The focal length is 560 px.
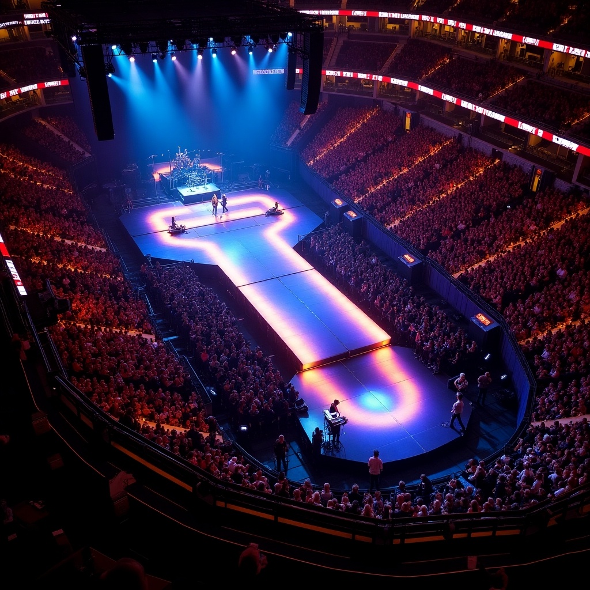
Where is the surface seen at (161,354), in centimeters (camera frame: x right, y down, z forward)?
(-414, 185, 1727)

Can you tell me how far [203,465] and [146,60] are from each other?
3090cm

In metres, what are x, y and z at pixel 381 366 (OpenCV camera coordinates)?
(3.13, 2.61, 20.20)

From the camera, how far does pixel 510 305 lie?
1950cm

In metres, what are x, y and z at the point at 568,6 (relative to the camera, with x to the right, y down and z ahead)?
(12.85, -13.56, 26.14)

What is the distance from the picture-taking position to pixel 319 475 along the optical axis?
52.2 ft

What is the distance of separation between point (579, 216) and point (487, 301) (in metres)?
5.39

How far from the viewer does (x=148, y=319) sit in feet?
67.6

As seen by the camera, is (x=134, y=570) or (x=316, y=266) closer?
(x=134, y=570)

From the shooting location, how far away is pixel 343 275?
79.7ft

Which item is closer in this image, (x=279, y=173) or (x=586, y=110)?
(x=586, y=110)

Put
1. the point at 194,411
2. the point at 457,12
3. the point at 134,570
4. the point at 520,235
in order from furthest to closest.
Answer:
the point at 457,12
the point at 520,235
the point at 194,411
the point at 134,570

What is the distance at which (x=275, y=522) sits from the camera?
6.89 meters

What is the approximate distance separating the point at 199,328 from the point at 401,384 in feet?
24.1

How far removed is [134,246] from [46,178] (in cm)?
603

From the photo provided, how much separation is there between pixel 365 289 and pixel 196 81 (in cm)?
2268

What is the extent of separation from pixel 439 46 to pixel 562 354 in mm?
23945

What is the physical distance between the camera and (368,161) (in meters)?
32.7

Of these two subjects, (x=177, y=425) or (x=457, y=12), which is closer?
(x=177, y=425)

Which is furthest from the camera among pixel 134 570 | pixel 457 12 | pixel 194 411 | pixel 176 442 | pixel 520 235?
pixel 457 12

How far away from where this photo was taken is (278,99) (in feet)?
131

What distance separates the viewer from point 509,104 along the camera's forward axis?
87.0ft

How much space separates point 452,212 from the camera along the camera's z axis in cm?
2547
